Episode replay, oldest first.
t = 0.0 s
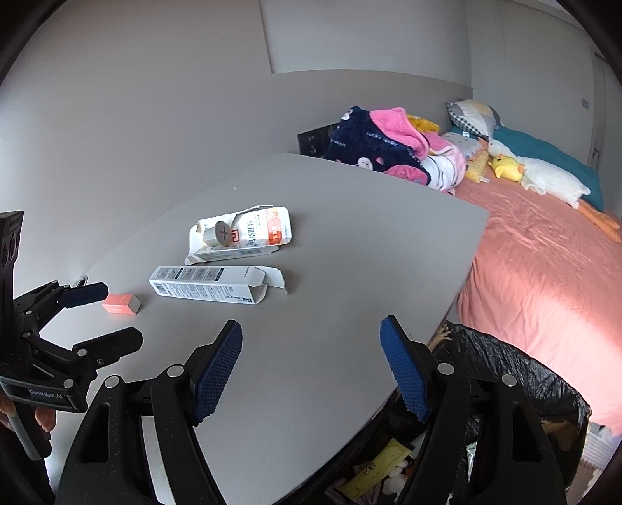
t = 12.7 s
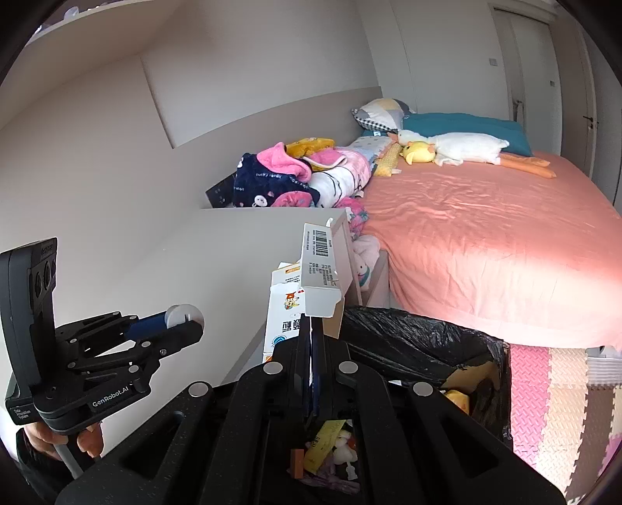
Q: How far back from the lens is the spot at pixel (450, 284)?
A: approximately 73.3cm
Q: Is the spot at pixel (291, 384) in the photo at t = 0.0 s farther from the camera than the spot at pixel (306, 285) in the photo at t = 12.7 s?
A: yes
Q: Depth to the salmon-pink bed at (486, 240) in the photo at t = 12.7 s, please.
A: approximately 65.8cm
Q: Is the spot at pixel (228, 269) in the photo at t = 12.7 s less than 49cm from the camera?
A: yes
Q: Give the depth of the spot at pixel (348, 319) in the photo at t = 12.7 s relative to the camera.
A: approximately 37.8cm
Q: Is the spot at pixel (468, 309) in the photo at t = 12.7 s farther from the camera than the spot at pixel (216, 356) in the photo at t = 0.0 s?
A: yes
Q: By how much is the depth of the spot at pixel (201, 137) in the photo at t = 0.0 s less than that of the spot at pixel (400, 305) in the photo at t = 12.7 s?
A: 50.1cm
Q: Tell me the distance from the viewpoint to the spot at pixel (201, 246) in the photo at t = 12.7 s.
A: approximately 48.7cm
